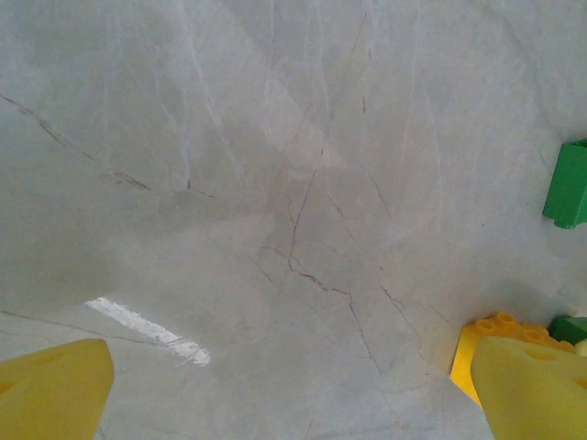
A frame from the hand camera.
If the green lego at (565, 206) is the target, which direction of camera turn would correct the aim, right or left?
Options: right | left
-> right
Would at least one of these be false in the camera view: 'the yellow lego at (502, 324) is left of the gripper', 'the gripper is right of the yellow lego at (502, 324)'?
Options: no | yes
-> yes
